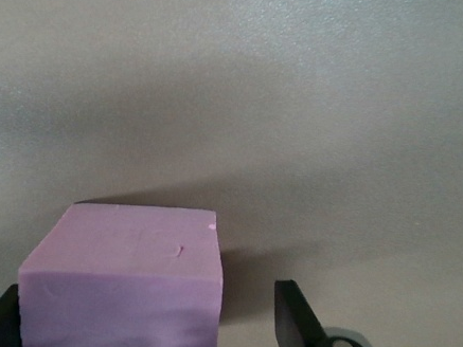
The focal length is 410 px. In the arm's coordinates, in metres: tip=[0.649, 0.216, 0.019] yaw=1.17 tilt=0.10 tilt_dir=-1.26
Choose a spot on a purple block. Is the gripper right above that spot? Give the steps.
Purple block: pixel (122, 281)
Spot straight below the gripper: (155, 287)
Offset right in the image ≈ -0.005 m
Offset up in the image ≈ 0.025 m
Image right, in the arm's axes = (cos(yaw), sin(yaw)) = (cos(1.17), sin(1.17)) = (0.390, 0.921)
Image up, in the arm's axes = (-sin(yaw), cos(yaw)) = (-0.921, 0.390)
Move = offset right * image right + offset up * image up = -0.005 * (0.390, 0.921) + 0.025 * (-0.921, 0.390) = (-0.025, 0.005) m
Target = tip + move = (0.649, 0.216) + (-0.025, 0.005) = (0.624, 0.221) m
Distance to move = sqrt((-0.025)^2 + 0.005^2) = 0.025 m
Lined up (within 0.02 m)? 0.025 >= 0.02, so no
